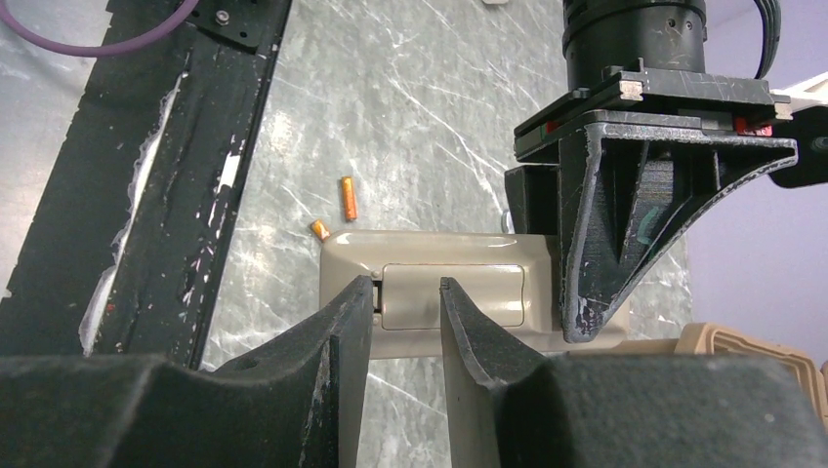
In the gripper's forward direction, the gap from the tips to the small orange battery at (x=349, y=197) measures 20.8 centimetres.
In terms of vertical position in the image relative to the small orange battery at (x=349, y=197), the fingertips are further down.
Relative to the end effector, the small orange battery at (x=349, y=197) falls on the left.
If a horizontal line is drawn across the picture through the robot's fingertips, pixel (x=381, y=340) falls below it.
